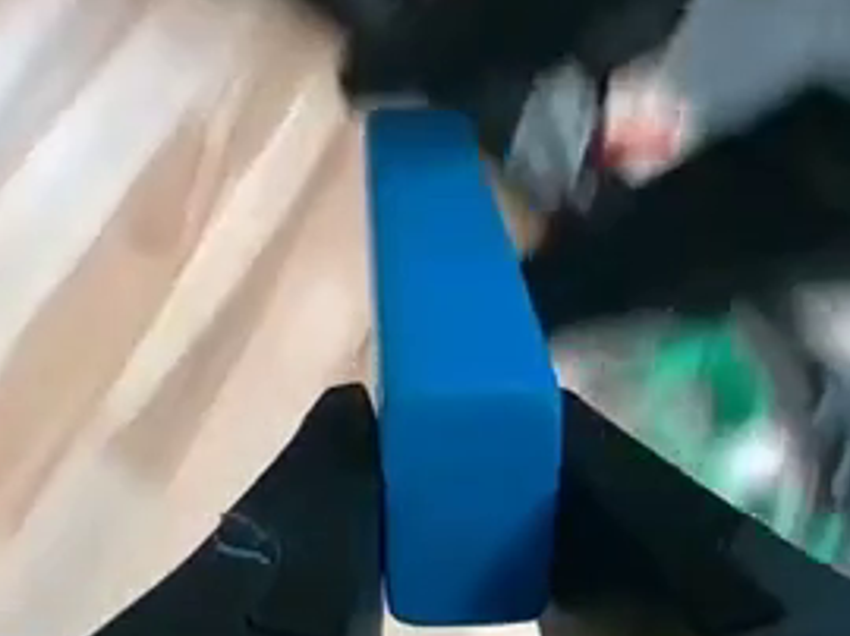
i need the depth for the blue block at (464, 366)
(in inches) -> 3.5
What width must the gripper clear to close on the blue block at (464, 366) (inches)? -> 0.6
